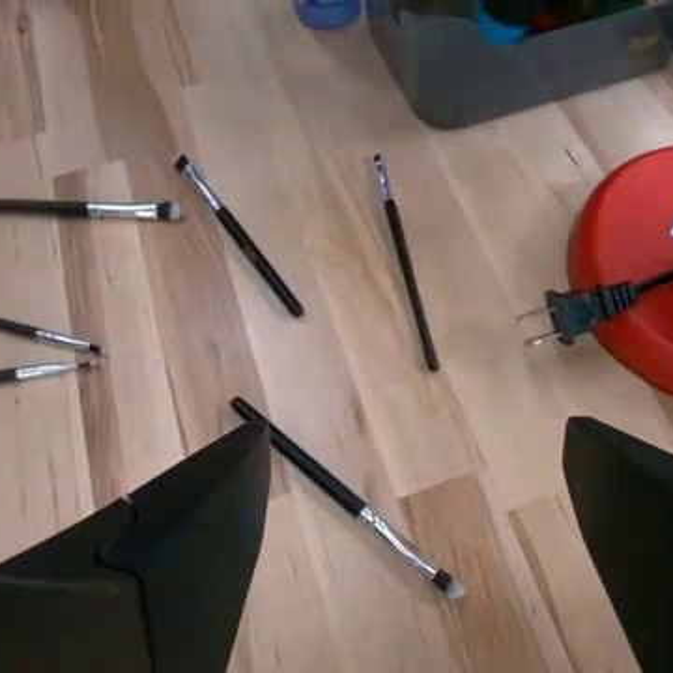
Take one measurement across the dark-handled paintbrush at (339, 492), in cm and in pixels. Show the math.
True span: about 13.6 cm
Edges: (232, 400), (461, 596)
Span in pixels = sqrt((461 - 232)^2 + (596 - 400)^2) = 301 px
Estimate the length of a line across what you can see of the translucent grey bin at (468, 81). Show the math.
True span: about 17.8 cm
Edges: (387, 64), (664, 64)
Span in pixels = 664 - 387 = 277 px
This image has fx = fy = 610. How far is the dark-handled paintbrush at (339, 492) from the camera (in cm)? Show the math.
Depth = focal length * true span / span in pixels = 610 * 13.6 / 301 = 27.6 cm
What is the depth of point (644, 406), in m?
0.291
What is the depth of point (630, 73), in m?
0.385
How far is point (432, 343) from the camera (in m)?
0.309
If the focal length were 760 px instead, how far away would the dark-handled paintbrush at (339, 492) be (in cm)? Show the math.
Depth = focal length * true span / span in pixels = 760 * 13.6 / 301 = 34.3 cm
